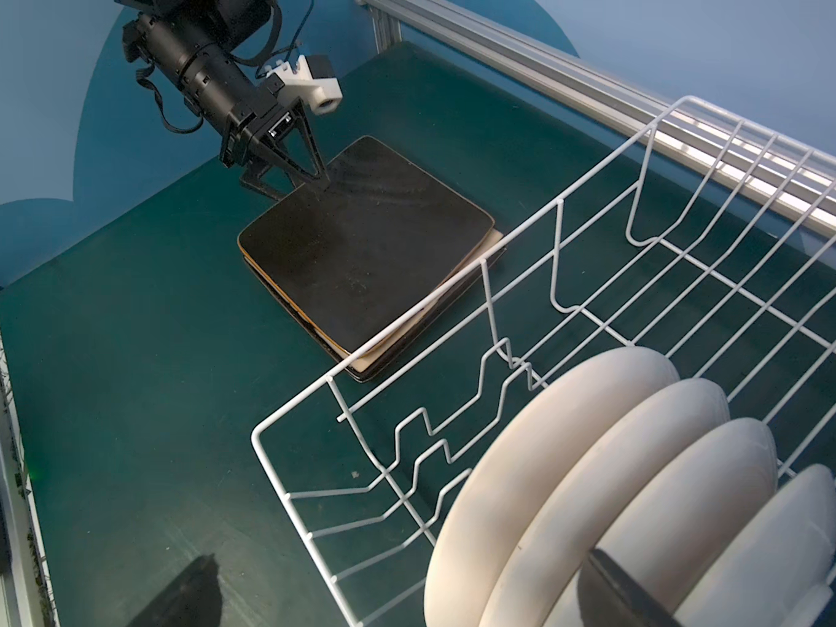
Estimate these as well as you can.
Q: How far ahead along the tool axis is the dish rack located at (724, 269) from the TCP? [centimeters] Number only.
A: 31.5
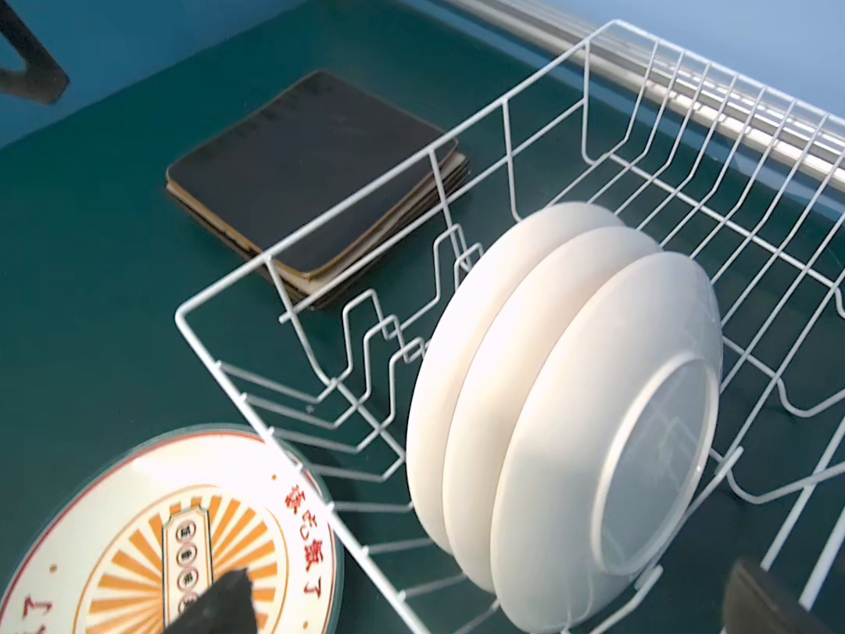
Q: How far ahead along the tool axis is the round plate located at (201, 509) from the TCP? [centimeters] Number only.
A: 19.3
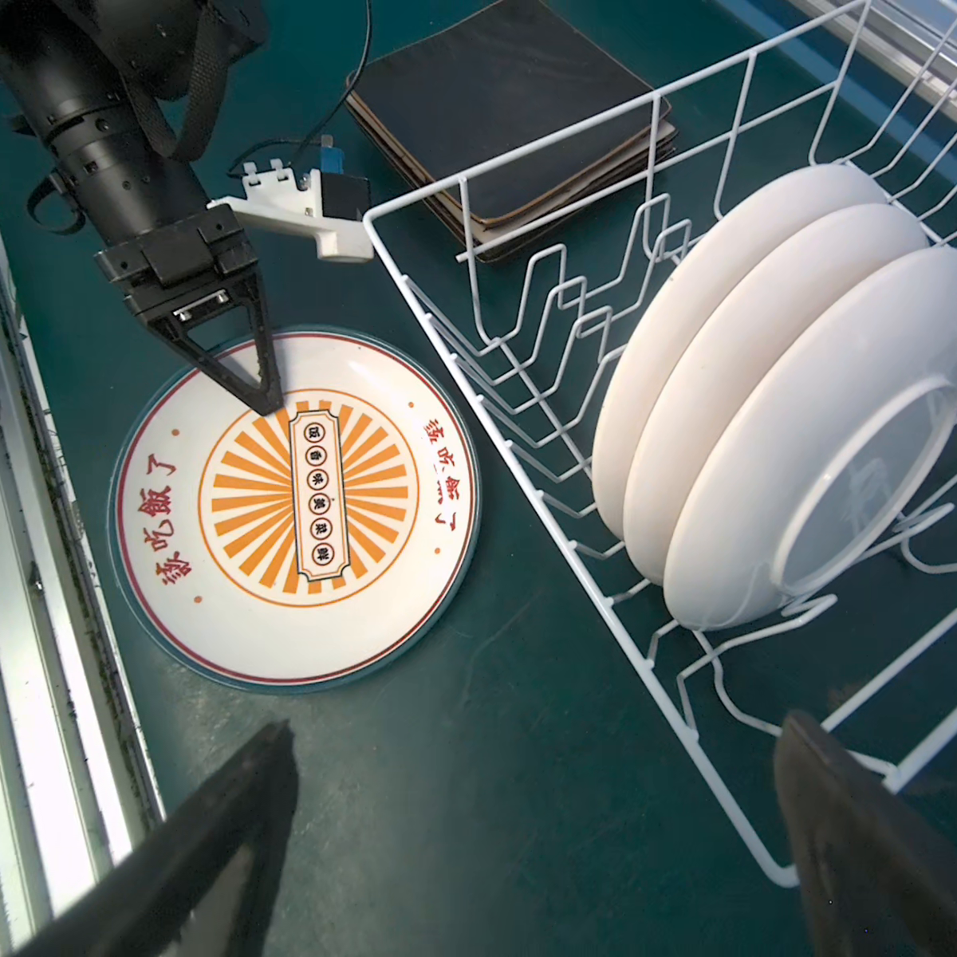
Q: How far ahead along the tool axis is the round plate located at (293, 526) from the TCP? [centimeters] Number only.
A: 21.7
